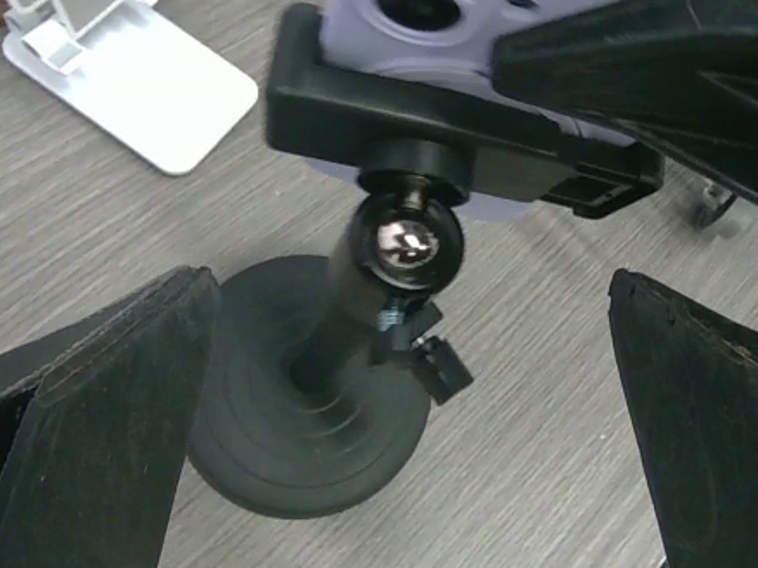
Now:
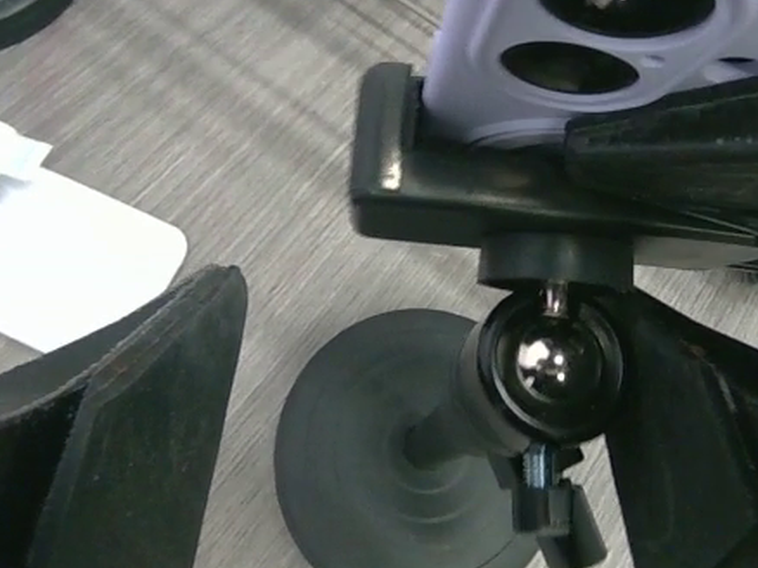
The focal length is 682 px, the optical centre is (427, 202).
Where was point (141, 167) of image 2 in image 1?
[229, 27]
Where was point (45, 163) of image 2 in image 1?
[156, 5]
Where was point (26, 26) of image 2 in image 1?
out of view
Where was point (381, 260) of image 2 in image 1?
hidden
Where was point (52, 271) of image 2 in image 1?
[147, 88]
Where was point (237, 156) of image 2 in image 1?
hidden
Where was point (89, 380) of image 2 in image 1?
on the gripper
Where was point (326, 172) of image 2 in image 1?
hidden
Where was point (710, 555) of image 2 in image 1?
on the gripper
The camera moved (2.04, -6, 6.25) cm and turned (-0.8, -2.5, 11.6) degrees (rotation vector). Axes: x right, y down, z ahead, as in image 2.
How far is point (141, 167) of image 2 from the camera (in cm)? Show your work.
In image 1: (229, 27)
Lens distortion: small
Without the rotation = (229, 27) rotated by (0.8, 2.5, -11.6) degrees = (228, 59)
Parallax in y = 59 - 167 = -108 px
Pixels from centre = 59 - 202 = -143 px
Depth = (focal length * move down - pixels from centre * move ahead) / parallax = (682 * (-6) - (-143) * 6.25) / (-108) = (-4092 - (-893.75)) / (-108) = -3198.25 / (-108) = 29.6 cm
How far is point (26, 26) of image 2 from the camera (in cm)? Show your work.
In image 1: out of view, so can't triangulate
Depth by eye ≈ 31.7 cm
